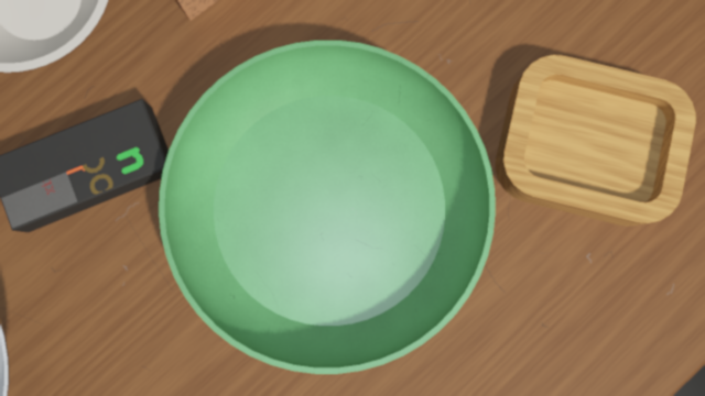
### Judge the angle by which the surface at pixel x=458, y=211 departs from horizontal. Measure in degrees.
About 44 deg

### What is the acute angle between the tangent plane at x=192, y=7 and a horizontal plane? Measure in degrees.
About 90 deg

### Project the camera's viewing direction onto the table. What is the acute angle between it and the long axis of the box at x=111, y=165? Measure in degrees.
About 67 deg

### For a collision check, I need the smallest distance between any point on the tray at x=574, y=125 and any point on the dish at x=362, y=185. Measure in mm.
About 11 millimetres

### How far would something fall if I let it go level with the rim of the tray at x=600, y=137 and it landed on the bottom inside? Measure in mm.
About 9 millimetres

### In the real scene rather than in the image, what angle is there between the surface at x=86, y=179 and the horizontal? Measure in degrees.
About 0 deg

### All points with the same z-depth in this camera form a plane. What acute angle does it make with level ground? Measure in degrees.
About 7 deg

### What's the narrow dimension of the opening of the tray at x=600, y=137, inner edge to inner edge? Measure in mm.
About 47 millimetres

